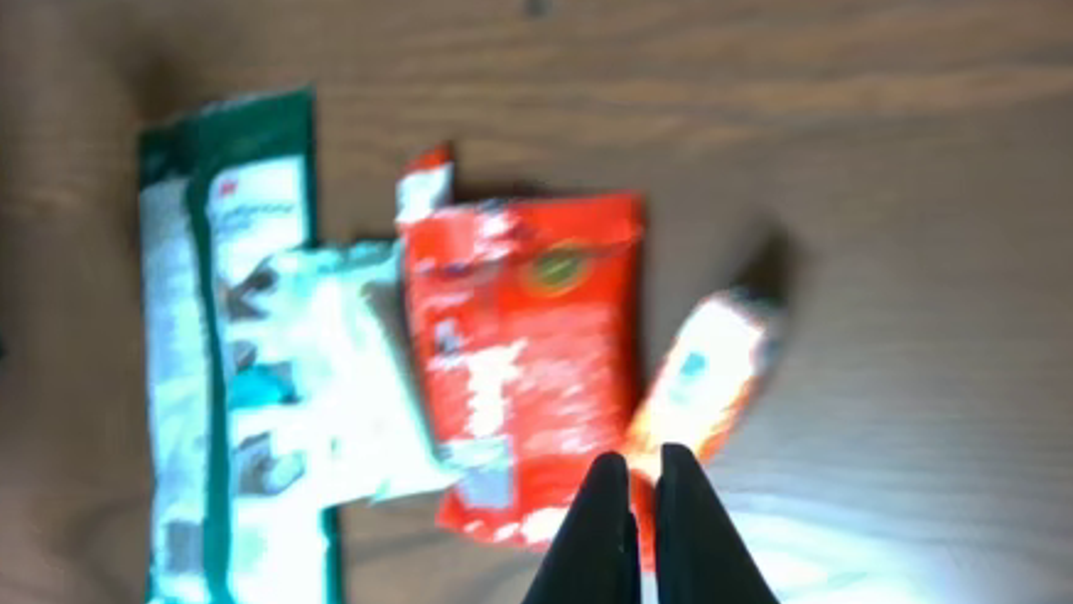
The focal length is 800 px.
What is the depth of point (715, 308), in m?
0.298
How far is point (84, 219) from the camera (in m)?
0.515
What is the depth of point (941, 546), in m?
0.307
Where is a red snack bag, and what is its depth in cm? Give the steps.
Location: (519, 263)
Edge pixels: (518, 543), (522, 202)
Span in the image = sqrt((522 - 518)^2 + (543 - 202)^2) = 341 px
True span ≈ 15.0 cm
Depth = focal length * true span / span in the image = 800 * 15.0 / 341 = 35.2 cm
